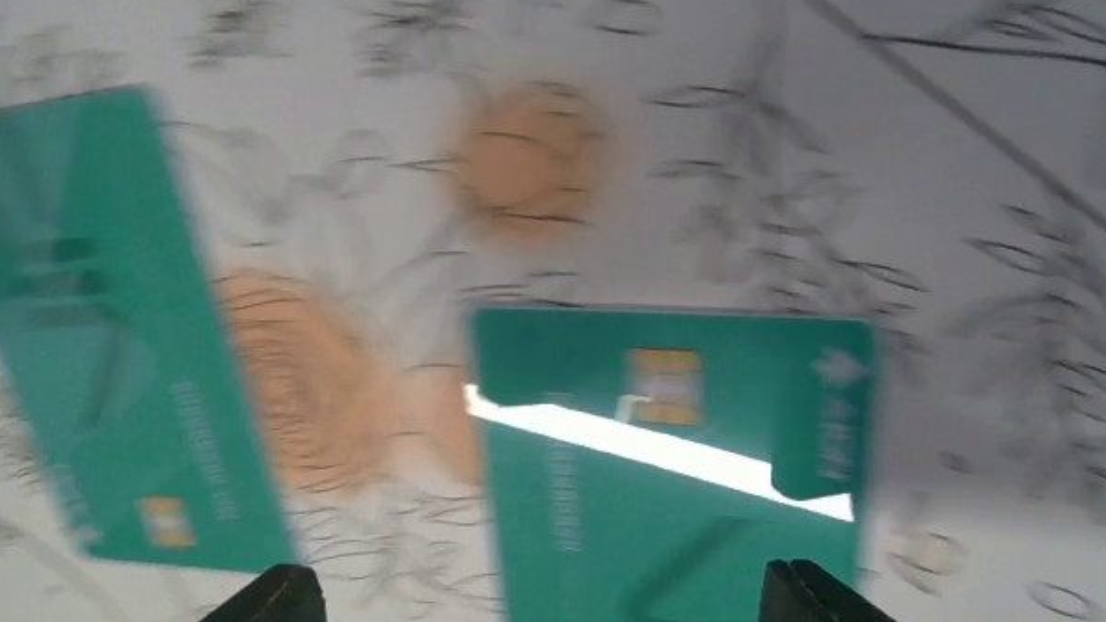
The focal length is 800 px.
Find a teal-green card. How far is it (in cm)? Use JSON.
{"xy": [47, 174], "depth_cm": 12.5}
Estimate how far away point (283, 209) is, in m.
0.114
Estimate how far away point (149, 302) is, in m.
0.129
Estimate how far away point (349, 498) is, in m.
0.132
